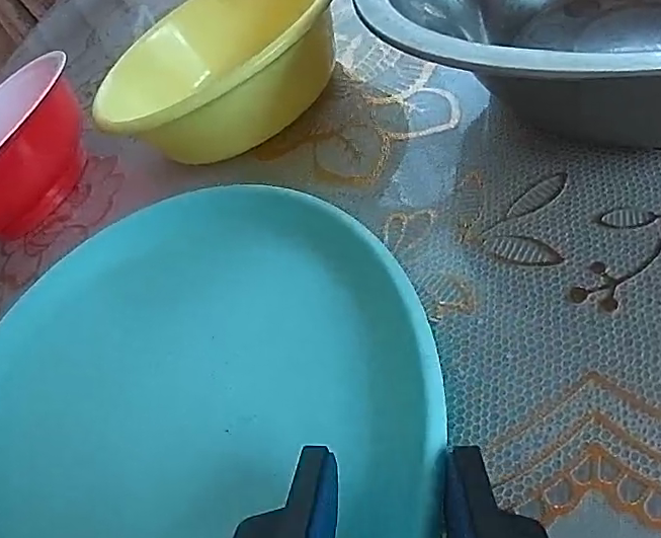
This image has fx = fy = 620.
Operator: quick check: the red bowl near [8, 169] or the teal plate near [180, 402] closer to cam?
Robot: teal plate
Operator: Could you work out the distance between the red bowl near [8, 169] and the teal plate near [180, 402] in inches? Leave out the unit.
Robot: 6.5
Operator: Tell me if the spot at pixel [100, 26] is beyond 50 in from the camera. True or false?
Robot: false
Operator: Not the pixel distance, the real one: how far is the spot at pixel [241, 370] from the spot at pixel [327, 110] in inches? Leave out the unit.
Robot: 4.6
